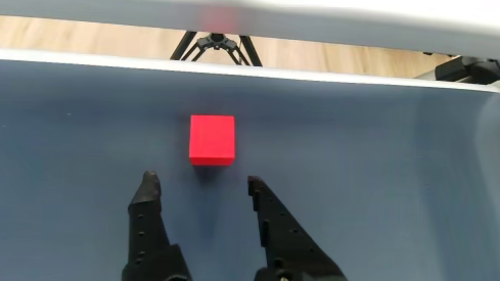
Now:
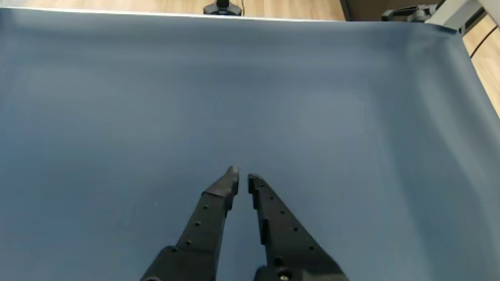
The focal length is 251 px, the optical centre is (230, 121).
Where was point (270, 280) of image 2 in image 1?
on the gripper
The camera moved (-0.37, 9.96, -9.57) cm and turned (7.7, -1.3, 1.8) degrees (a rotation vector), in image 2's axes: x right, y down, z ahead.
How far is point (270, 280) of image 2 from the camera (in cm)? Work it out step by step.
Same point in image 1: it moves with the camera, so can't triangulate
Depth ≈ 8.3 cm
